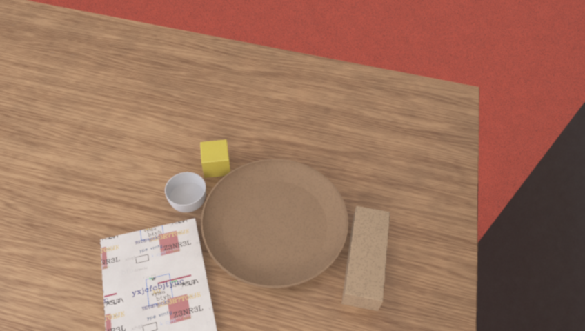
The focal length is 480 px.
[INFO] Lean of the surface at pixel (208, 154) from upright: 90°
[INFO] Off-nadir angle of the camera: 36°
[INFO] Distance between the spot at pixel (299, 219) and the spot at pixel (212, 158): 0.170 m
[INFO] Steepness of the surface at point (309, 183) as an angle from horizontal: 22°
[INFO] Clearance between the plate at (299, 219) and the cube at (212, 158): 0.009 m
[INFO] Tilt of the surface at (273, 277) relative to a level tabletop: 20°
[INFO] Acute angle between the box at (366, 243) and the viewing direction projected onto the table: 8°
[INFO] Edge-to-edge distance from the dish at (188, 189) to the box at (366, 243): 0.234 m
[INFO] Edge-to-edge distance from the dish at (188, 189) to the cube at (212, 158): 0.013 m
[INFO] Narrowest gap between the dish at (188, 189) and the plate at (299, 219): 0.007 m
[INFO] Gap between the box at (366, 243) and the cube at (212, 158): 0.213 m
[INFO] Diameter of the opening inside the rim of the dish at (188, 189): 0.060 m
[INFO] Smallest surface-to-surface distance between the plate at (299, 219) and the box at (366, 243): 0.007 m
